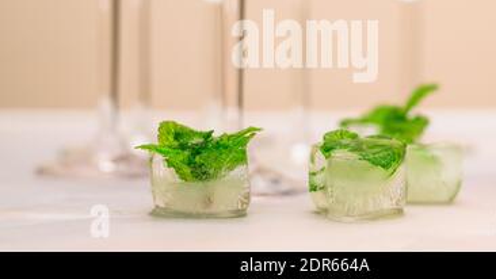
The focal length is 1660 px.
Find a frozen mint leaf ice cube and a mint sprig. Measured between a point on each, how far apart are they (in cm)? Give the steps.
Frozen mint leaf ice cube: at (434, 172), depth: about 52.0 cm
Mint sprig: at (201, 151), depth: about 48.1 cm
Gap in the image plane: about 7.1 cm
Depth gap = 52.0 - 48.1 = 3.9 cm
Straight-line distance = sqrt(gap in the image plane^2 + depth gap^2) = sqrt(7.1^2 + 3.9^2) = 8.1 cm
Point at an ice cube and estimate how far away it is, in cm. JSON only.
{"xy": [198, 192], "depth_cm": 48.8}
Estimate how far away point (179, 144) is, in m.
0.484
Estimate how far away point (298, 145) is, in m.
0.675
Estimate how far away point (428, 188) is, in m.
0.523
